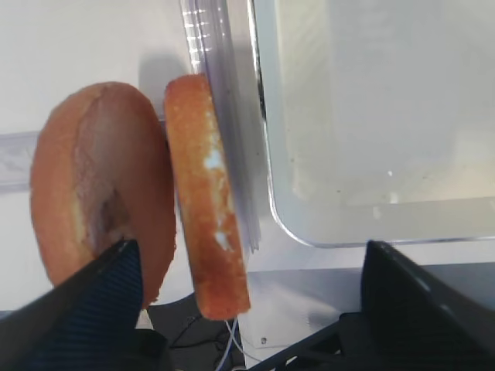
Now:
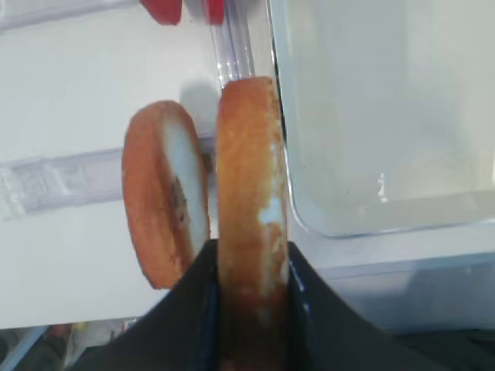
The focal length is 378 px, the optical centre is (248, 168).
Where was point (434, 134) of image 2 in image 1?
[452, 129]
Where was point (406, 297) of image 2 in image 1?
hidden
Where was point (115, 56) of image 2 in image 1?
[56, 13]
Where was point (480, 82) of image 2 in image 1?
out of view
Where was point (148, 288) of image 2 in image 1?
hidden
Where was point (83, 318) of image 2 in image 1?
hidden
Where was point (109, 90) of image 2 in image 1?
[51, 57]
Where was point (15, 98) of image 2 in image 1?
out of view
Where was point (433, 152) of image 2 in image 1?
[449, 151]
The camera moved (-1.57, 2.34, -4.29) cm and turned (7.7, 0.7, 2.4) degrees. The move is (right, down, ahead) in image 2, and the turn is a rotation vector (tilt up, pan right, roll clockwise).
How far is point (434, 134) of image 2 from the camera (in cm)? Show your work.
Same point in image 1: (452, 129)
Lens distortion: small
Without the rotation = (452, 129) rotated by (-7.7, -0.7, -2.4) degrees = (444, 172)
Shift in y = 172 - 134 = 38 px
Pixels from centre = 172 - 168 = 4 px
Depth = (focal length · move down - pixels from centre · move ahead) / shift = (378 · 2.34 - 4 · (-4.29)) / 38 = (884.52 - (-17.16)) / 38 = 901.68 / 38 = 23.7 cm
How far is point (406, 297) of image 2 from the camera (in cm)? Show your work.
Same point in image 1: hidden, so can't triangulate
Depth ≈ 38.4 cm
